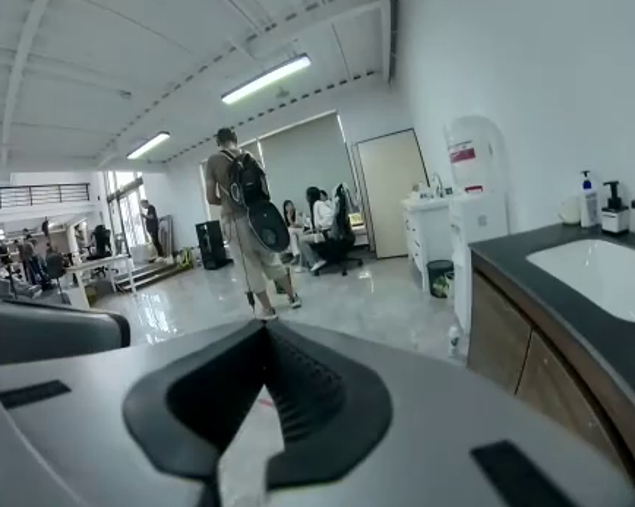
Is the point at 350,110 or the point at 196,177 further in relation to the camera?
the point at 196,177

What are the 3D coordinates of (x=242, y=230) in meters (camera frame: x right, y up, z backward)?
(-0.650, 0.193, -1.827)

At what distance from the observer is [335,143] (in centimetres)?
370.0

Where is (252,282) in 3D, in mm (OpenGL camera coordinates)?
(-586, -282, -1977)

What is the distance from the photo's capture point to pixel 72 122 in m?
1.466

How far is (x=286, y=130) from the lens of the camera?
382.5cm

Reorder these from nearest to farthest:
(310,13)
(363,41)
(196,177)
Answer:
(310,13), (363,41), (196,177)

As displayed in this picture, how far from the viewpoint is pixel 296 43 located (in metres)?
1.877

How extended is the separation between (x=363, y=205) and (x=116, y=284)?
4.838m

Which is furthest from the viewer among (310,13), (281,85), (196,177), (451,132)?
(196,177)

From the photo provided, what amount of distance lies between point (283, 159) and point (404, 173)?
2227 mm

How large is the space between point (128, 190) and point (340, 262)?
486.9 cm

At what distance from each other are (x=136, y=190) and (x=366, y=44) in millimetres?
5319

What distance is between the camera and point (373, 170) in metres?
3.255

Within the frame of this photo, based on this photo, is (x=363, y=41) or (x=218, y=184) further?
(x=363, y=41)

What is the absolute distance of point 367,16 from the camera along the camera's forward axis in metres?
1.655

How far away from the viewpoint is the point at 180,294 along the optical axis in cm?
305.4

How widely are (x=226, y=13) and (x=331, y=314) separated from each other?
3002mm

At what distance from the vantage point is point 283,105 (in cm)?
348.8

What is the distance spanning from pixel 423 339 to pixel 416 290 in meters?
0.812

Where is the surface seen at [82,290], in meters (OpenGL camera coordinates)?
(-3.524, -0.785, -2.248)

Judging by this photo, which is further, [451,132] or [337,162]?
[337,162]

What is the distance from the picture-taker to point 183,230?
4501mm
